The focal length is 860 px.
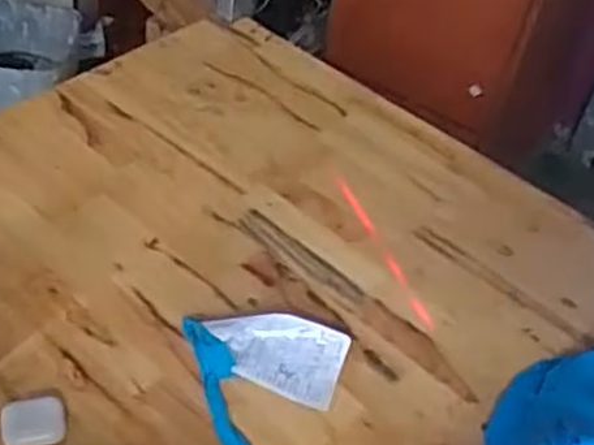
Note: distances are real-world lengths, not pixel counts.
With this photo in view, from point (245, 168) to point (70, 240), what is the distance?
8.92 inches

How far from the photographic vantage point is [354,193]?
0.998m

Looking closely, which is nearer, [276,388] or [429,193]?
[276,388]

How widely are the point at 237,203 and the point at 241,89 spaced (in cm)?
20.4

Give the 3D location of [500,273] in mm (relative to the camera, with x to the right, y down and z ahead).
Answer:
(217, 56, 951)

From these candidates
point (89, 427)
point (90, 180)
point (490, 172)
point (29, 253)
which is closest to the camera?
point (89, 427)

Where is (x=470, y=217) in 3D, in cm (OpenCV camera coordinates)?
(19.4, -0.5, 99.3)

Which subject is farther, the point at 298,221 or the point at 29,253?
the point at 298,221

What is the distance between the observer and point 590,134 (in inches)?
92.67

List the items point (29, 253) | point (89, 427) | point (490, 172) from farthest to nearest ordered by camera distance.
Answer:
point (490, 172) > point (29, 253) > point (89, 427)

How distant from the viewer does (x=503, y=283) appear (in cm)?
93.6

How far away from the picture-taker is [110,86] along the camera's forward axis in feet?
3.677

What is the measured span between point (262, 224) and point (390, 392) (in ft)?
0.807

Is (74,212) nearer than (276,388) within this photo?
No

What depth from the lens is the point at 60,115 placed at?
1.023m

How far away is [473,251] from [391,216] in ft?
0.316

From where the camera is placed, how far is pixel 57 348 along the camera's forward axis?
782 millimetres

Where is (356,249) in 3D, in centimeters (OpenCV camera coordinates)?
(6.3, 2.9, 94.0)

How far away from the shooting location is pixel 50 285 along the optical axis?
2.730 feet

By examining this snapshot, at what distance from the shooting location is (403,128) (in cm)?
109.3

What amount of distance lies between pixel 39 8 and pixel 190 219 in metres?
1.741

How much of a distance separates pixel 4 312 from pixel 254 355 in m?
0.242

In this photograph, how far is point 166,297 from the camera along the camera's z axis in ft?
2.774
